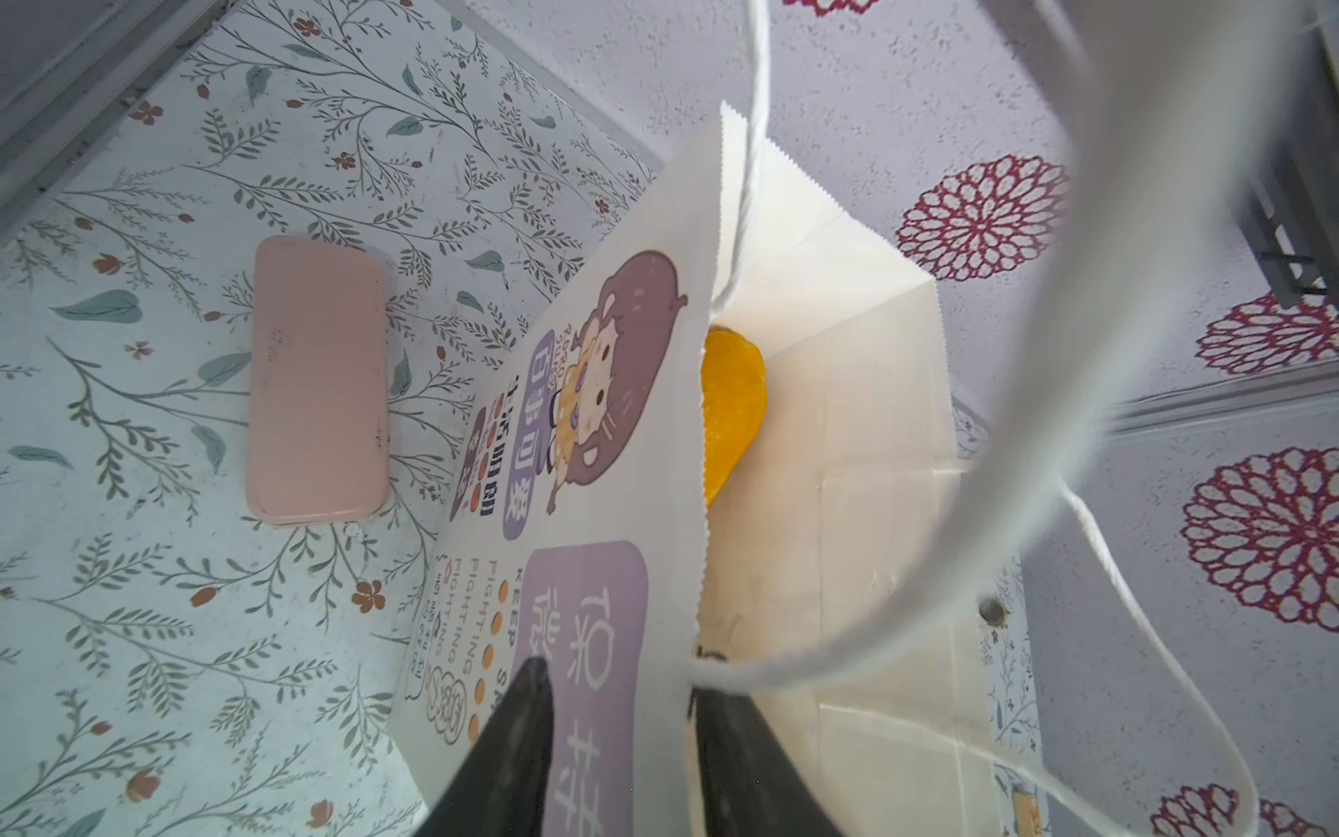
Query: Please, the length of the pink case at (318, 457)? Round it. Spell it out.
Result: sixteen centimetres
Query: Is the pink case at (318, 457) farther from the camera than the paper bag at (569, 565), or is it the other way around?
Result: the pink case
